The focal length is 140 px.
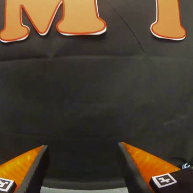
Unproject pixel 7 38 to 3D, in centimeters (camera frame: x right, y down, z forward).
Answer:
(-30.5, -22.9, 37.3)

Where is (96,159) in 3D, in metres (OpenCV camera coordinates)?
(0.008, 0.343, 0.603)

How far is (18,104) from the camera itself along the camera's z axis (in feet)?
1.563

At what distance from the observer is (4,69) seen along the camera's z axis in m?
0.420

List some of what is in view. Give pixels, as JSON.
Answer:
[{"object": "small square black-and-white marker", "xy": [2, 184]}]

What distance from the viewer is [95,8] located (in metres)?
0.357

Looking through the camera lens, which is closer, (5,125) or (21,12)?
(21,12)

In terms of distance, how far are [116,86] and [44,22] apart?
338 millimetres

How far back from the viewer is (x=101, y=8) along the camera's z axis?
0.358 metres

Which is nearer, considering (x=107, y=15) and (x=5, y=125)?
(x=107, y=15)

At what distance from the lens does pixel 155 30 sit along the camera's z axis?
1.290 ft

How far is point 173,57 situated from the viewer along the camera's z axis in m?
0.434

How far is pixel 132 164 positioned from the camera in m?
0.108

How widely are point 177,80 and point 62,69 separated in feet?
1.397

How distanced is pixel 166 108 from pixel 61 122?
414 mm

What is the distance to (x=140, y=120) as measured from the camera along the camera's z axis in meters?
0.526

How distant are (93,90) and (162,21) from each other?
14.72 inches

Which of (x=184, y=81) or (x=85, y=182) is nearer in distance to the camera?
(x=184, y=81)
